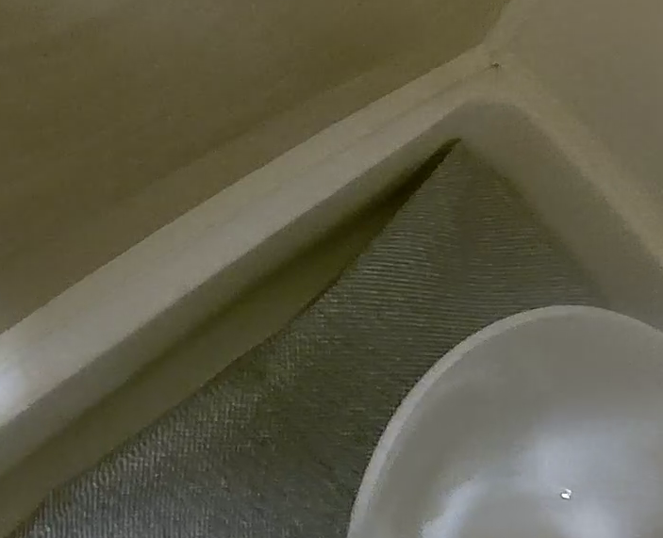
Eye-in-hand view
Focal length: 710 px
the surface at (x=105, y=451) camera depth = 5.8 inches.
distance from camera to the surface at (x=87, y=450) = 5.7 inches.
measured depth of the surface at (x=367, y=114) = 6.3 inches.
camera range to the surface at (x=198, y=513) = 5.8 inches.
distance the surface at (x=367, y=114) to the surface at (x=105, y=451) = 3.8 inches.
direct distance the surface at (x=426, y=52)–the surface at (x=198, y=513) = 4.7 inches.
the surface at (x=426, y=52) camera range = 6.4 inches.
